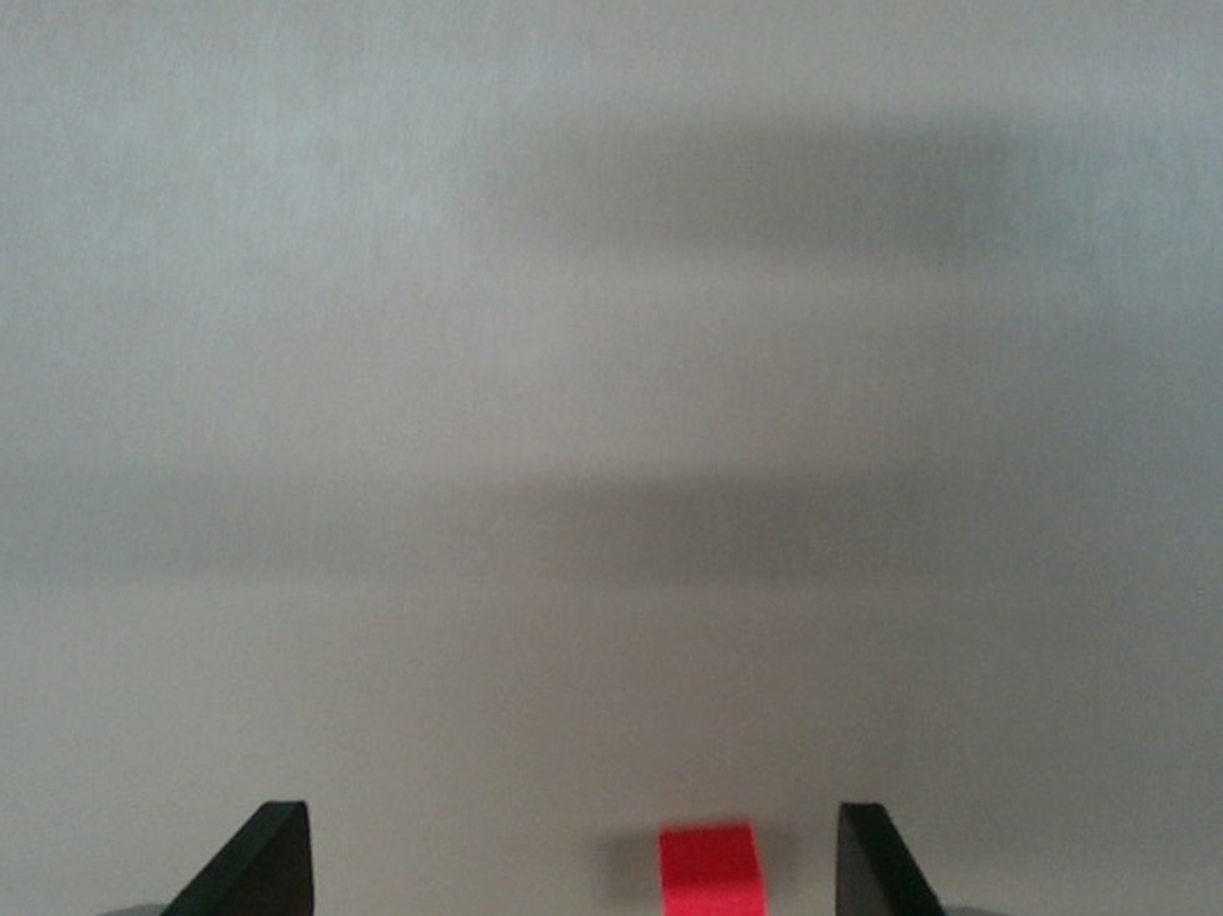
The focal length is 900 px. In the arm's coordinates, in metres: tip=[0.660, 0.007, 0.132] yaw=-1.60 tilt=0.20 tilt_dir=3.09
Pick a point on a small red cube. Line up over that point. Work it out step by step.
Small red cube: at (714, 896)
Spot straight below the gripper: (601, 601)
Gap right in the picture ≈ 0.036 m
Gap up in the picture ≈ -0.104 m
Picture right, in the arm's axes = (cos(yaw), sin(yaw)) = (cos(-1.60), sin(-1.60)) = (-0.029, -1.000)
Picture up, in the arm's axes = (-sin(yaw), cos(yaw)) = (1.000, -0.029)
Move = gap right * picture right + gap up * picture up = 0.036 * (-0.029, -1.000) + (-0.104) * (1.000, -0.029) = (-0.105, -0.033) m
Goal = tip + move = (0.660, 0.007) + (-0.105, -0.033) = (0.555, -0.026) m
Length of the move = sqrt((-0.105)^2 + (-0.033)^2) = 0.110 m
Lined up already (within 0.02 m)? 0.110 >= 0.02, so no
